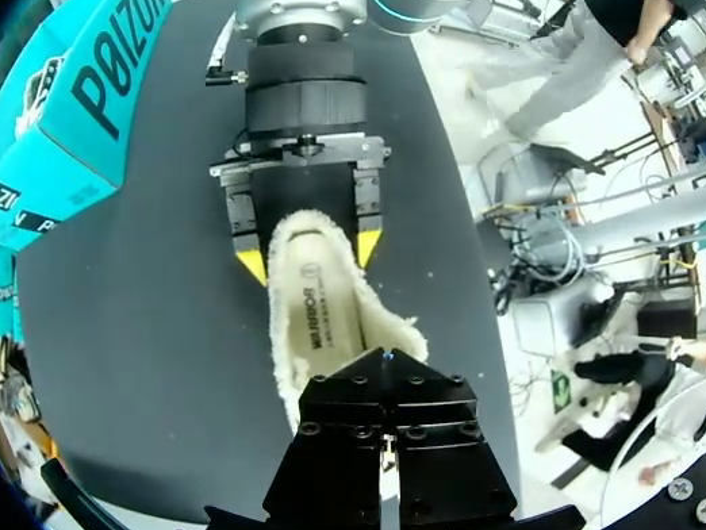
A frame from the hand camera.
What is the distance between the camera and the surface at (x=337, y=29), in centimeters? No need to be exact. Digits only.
13
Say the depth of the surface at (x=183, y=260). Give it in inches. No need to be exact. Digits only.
10
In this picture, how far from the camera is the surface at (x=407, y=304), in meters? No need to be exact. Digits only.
0.27
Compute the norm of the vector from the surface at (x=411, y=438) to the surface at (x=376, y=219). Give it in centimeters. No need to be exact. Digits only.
19
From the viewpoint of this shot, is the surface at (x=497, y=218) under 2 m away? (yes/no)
Yes
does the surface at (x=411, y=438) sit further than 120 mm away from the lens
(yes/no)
No
